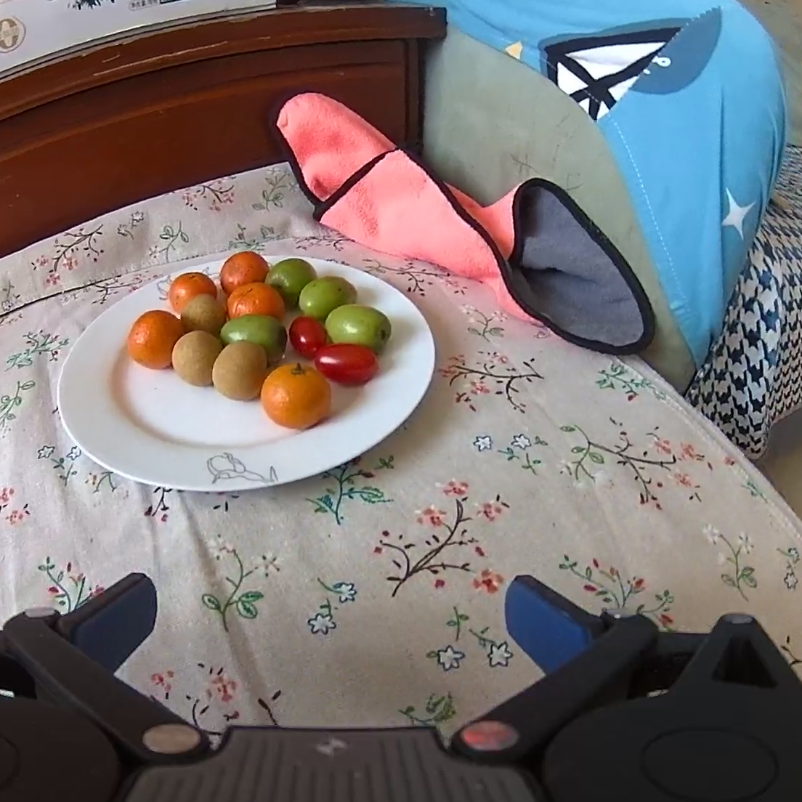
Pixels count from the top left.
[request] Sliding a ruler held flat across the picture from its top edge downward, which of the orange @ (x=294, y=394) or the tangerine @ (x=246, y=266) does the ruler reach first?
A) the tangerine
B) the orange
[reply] A
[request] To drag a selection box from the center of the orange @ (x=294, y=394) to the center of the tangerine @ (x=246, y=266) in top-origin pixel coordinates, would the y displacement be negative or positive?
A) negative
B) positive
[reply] A
